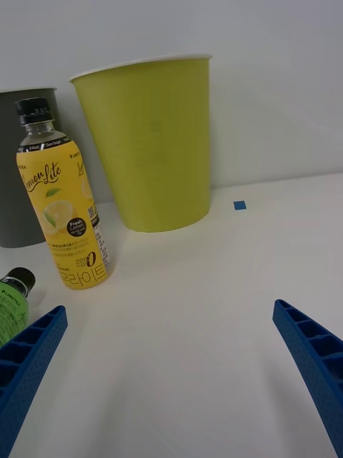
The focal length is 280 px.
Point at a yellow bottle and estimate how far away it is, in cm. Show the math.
Position in the image: (63, 207)
Endpoints: (29, 99), (91, 286)
Size in pixels = √((91 - 29)² + (286 - 99)²) = 197 px
Physical size ≈ 20.4 cm
Distance = focal length · physical size / size in pixels = 280 · 20.4 / 197 = 29.0 cm
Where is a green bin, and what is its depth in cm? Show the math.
Position in the image: (153, 143)
Endpoints: (139, 62), (157, 232)
Size in pixels = √((157 - 139)² + (232 - 62)²) = 171 px
Physical size ≈ 23.0 cm
Distance = focal length · physical size / size in pixels = 280 · 23.0 / 171 = 37.7 cm
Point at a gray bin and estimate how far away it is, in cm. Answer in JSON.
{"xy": [21, 207], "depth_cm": 43.0}
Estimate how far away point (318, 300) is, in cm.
26.0
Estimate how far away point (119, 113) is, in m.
0.349
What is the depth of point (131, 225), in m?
0.457
